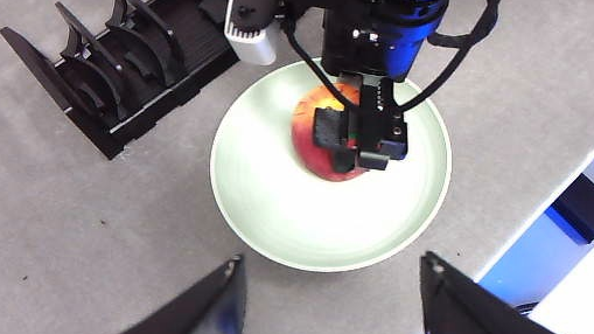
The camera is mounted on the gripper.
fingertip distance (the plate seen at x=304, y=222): 12.5in
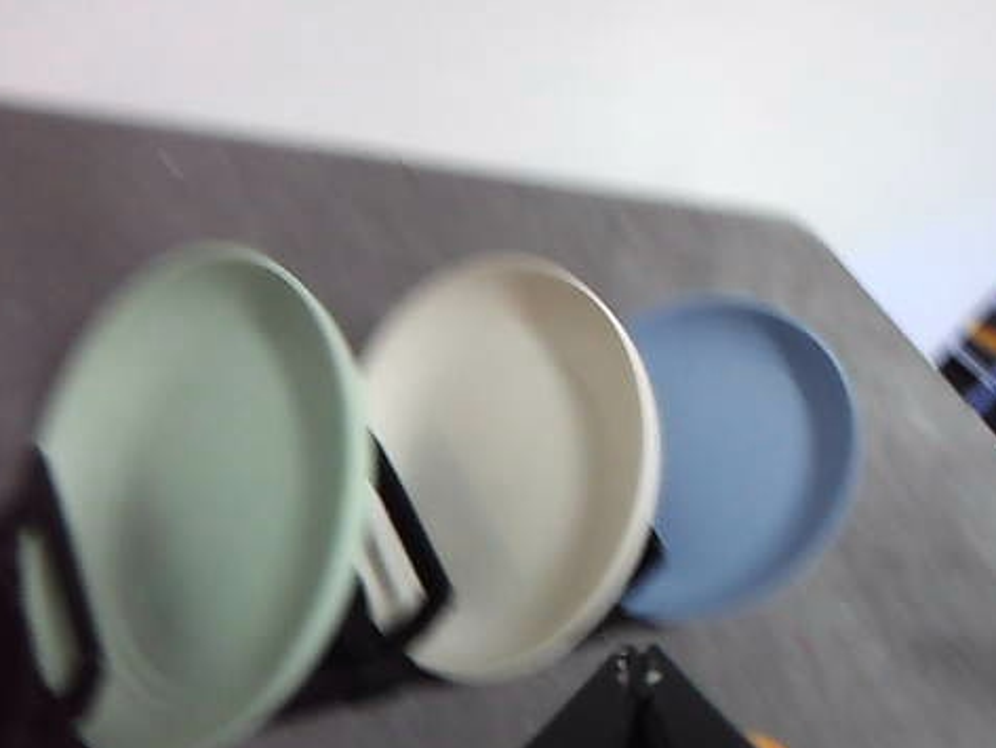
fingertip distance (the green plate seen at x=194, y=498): 12.7in
